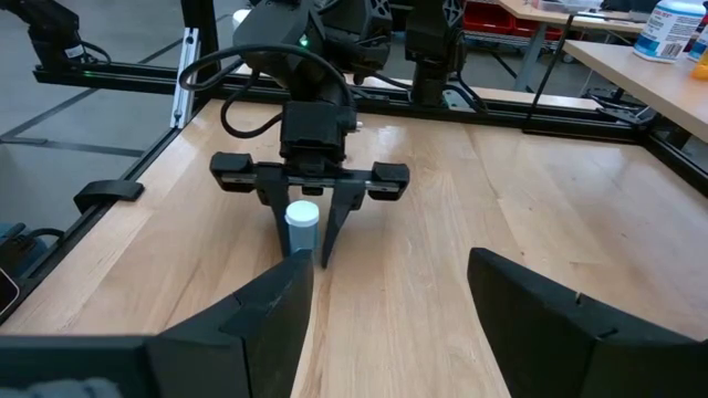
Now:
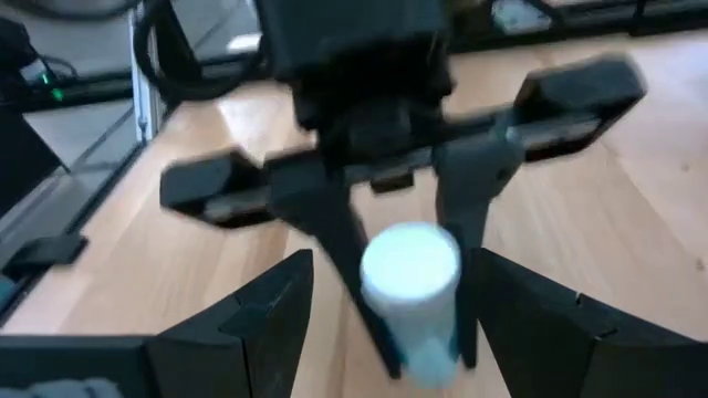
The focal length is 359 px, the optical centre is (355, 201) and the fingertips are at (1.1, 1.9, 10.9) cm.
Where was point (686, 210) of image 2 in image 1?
[524, 229]
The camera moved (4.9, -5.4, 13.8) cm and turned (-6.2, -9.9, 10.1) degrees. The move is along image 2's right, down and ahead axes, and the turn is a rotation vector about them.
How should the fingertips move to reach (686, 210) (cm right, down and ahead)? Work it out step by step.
Same point in image 1: (524, 229)
Lens distortion: small
Corrected for the turn = (524, 229) rotated by (6.2, 9.9, -10.1) degrees = (607, 152)
Parallax in x = 607 - 686 = -79 px
Pixels from centre = 607 - 355 = 252 px
Depth = (focal length * move right - pixels from centre * move ahead) / parallax = (359 * 4.9 - 252 * 13.8) / (-79) = (1759.1 - 3477.6) / (-79) = -1718.5 / (-79) = 21.8 cm
Right of the camera: about 20.4 cm
Down from the camera: about 0.6 cm
From the fingertips = (right, down, depth) - fingertips = (20.4, 0.6, 21.8) - (1.1, 1.9, 10.9) = (19.3, -1.3, 10.9) cm
Between the fingers? no
